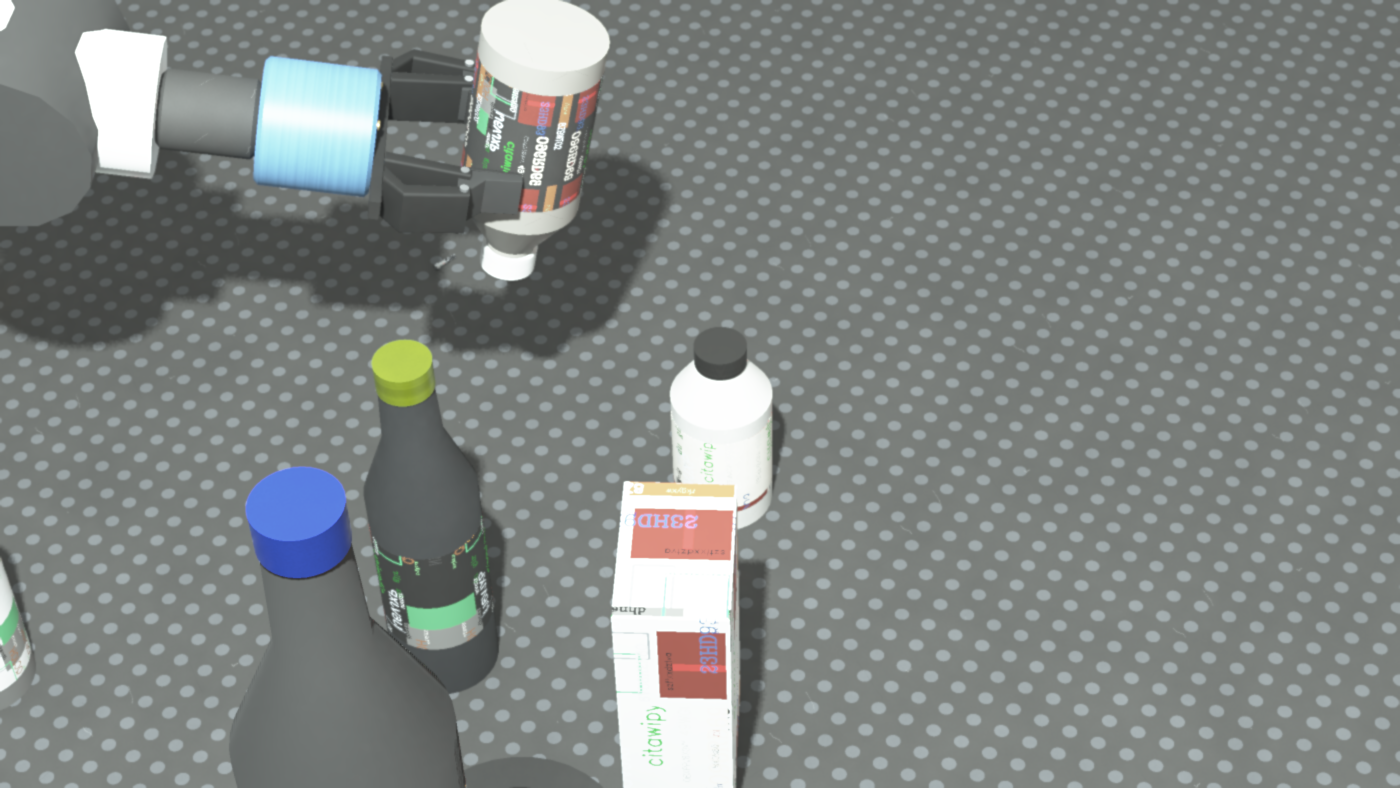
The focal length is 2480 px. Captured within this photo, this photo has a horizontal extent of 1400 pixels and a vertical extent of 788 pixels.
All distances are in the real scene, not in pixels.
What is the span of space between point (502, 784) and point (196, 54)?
72.3 cm

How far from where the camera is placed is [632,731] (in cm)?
125.1

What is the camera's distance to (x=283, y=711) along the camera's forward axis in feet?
2.60

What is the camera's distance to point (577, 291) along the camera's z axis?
1.60 m

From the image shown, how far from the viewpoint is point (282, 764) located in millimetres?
799

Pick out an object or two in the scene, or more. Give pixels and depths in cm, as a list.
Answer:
- bottle [533,120]: 124.9 cm

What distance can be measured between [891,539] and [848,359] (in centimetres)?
15.0

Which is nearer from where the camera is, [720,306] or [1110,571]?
[1110,571]

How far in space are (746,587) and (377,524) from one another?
242mm

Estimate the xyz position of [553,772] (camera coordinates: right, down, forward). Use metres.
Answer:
(-0.075, 0.195, 1.274)

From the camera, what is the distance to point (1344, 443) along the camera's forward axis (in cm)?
148.9

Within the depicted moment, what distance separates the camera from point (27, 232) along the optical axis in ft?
5.40

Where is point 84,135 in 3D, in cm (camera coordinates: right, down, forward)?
(-30.4, -12.7, 122.1)

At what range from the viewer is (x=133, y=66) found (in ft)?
4.07

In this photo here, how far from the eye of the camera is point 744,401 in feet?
4.56

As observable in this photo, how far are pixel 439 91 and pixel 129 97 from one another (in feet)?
0.55

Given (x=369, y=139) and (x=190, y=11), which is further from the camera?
(x=190, y=11)
